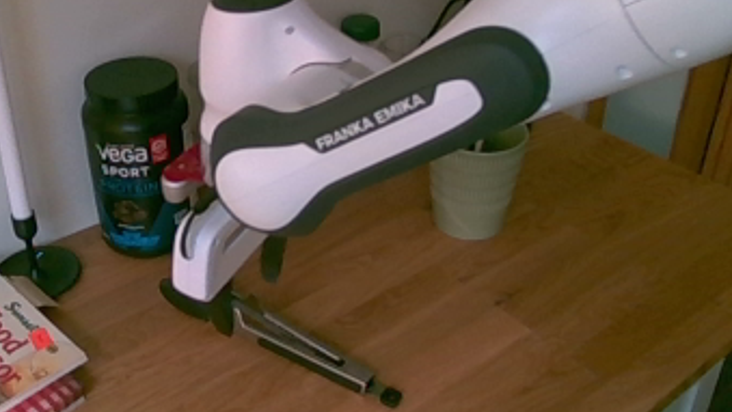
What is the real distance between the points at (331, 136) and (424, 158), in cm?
6.0
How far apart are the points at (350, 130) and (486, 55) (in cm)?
10.0
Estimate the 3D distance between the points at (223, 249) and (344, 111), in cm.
25.1
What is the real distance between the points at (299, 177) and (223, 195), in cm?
6.7
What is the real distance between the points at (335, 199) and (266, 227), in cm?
6.0
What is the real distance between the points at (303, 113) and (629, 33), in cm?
20.5
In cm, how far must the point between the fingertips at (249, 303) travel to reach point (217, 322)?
5.1
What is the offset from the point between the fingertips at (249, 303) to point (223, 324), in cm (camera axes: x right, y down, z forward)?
-2.3, 1.2, -4.5
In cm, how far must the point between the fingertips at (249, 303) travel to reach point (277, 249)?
6.2
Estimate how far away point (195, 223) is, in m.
0.708
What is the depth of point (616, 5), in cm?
45.8
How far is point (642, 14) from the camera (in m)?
0.452
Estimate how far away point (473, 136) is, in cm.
50.5
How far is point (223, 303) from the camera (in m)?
0.800
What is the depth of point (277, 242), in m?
0.868
